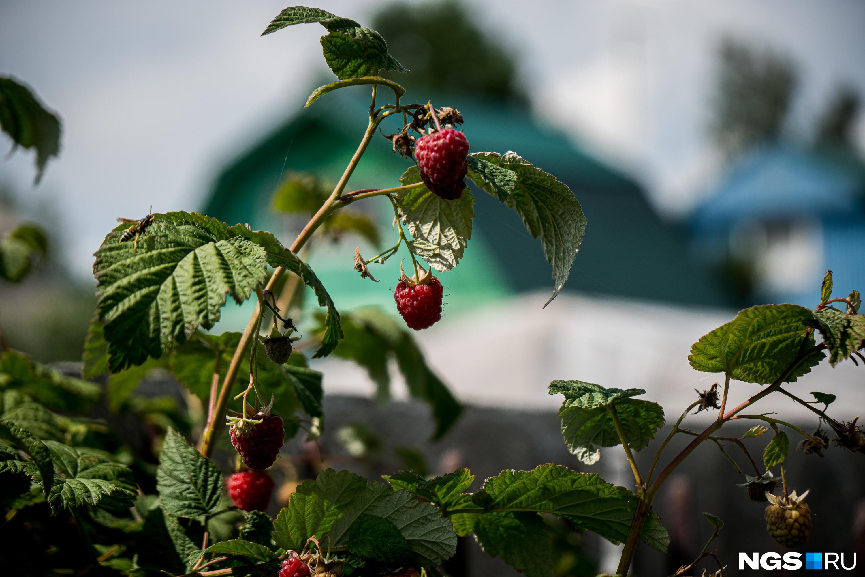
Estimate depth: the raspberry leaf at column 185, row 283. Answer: 9.4 in
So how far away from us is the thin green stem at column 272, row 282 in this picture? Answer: 10.9 in
